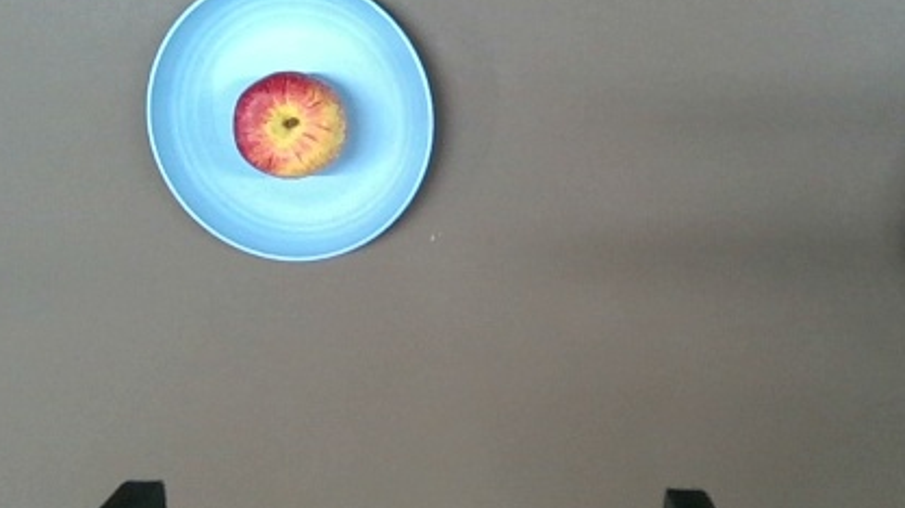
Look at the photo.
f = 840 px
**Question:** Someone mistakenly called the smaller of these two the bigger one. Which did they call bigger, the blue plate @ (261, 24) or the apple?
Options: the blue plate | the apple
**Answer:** the apple

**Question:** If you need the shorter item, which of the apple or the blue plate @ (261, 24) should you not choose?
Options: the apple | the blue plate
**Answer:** the blue plate

